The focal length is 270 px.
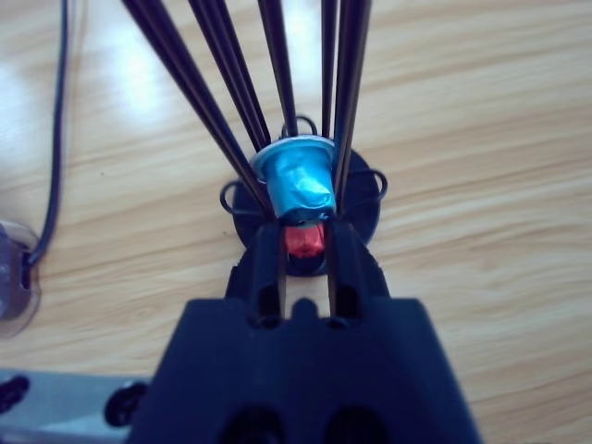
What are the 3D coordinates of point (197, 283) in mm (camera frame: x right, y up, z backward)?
(-80, -36, -206)

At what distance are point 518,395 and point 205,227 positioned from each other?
0.811 feet

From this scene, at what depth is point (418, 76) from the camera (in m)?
0.229

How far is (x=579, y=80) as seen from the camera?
21.9 cm

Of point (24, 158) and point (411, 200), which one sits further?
point (24, 158)

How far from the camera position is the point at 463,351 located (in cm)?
18.4

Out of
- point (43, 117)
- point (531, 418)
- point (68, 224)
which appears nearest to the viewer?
point (531, 418)

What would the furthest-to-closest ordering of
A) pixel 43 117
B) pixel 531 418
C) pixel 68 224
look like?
1. pixel 43 117
2. pixel 68 224
3. pixel 531 418

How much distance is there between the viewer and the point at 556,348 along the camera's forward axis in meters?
0.180

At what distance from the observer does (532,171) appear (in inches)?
8.13

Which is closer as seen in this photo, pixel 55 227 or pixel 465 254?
pixel 465 254

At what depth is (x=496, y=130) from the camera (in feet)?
0.705

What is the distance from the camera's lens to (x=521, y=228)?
0.652ft

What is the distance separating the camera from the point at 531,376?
7.00 inches

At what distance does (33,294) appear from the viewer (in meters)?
0.207

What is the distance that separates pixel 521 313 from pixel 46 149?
1.325 feet

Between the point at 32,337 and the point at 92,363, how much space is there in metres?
0.057

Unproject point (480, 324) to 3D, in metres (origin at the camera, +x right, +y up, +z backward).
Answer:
(0.121, -0.061, -0.187)

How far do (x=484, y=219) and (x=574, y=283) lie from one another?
75mm

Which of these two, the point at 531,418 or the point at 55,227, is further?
the point at 55,227

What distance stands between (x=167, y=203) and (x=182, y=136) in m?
0.060

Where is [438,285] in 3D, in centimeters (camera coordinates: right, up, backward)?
(9.6, -3.6, -19.4)

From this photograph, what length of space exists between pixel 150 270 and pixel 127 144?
11.3cm
